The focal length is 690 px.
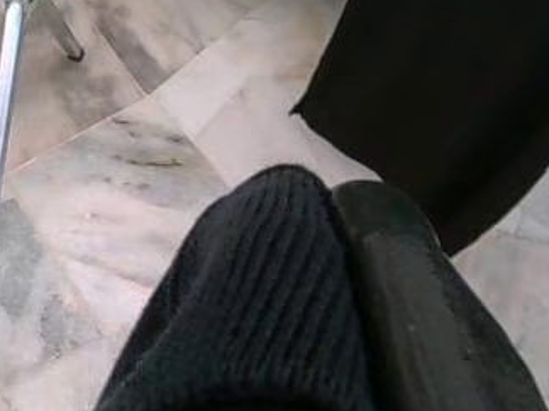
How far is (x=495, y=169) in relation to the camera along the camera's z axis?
0.929m

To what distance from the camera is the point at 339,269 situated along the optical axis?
0.070 m

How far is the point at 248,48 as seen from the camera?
127.8 centimetres

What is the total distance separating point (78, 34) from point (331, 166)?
0.494m

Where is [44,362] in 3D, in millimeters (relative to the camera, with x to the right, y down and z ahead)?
(-292, 200, 833)

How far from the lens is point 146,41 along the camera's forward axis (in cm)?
121.7

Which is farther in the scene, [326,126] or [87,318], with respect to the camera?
[326,126]

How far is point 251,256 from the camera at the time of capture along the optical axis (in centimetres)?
6.9

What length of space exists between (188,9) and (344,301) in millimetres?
1300

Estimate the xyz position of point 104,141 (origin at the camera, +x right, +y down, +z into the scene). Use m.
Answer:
(-0.269, -0.101, 1.060)

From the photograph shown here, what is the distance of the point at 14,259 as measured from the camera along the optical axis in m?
0.899

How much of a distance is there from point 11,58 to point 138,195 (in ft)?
0.942

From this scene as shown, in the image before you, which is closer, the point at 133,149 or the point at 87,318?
the point at 87,318

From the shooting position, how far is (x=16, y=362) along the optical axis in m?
0.822

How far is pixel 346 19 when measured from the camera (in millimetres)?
975

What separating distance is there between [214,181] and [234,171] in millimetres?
43

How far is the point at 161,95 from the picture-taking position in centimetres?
114.9

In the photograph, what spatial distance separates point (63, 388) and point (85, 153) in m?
0.377

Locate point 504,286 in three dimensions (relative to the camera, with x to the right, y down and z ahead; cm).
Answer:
(37.1, 13.3, 112.6)
